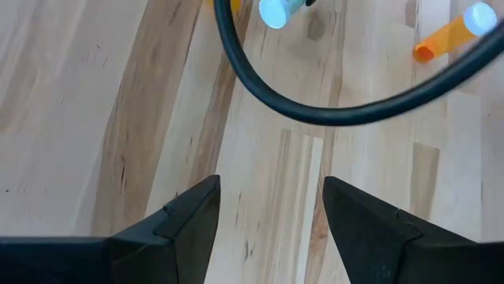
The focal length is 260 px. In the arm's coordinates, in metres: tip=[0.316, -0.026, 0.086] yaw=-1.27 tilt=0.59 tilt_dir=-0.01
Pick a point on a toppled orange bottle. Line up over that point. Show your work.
Toppled orange bottle: at (476, 22)
Where the gripper would land: (240, 193)
Gap right in the picture ≈ 0.189 m
Gap up in the picture ≈ 0.139 m
Picture right, in the arm's axes = (cos(yaw), sin(yaw)) = (cos(-1.27), sin(-1.27)) = (0.296, -0.955)
Picture up, in the arm's axes = (-sin(yaw), cos(yaw)) = (0.955, 0.296)
Move = gap right · picture right + gap up · picture up = 0.189 · (0.296, -0.955) + 0.139 · (0.955, 0.296) = (0.189, -0.139) m
Target = tip + move = (0.316, -0.026) + (0.189, -0.139) = (0.505, -0.165) m
Length of the move = √(0.189² + (-0.139)²) = 0.235 m
Lined up before moving (within 0.02 m)? 0.235 ≥ 0.02, so no
